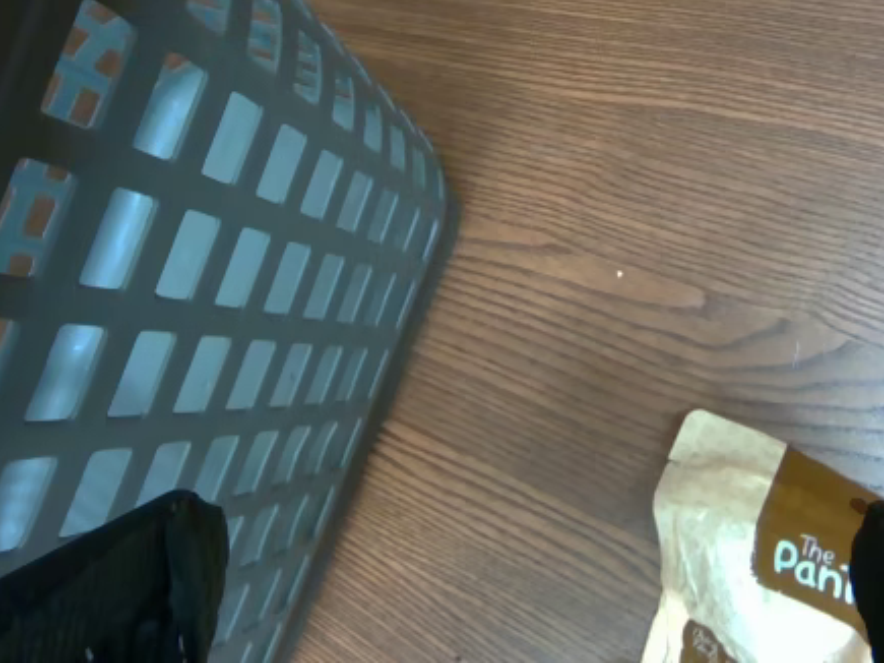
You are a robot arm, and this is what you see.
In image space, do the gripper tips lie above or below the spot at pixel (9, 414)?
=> below
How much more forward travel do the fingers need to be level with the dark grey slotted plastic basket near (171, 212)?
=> about 0.097 m
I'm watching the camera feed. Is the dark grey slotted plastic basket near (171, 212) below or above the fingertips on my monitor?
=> above
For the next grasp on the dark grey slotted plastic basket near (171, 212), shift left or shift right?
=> left
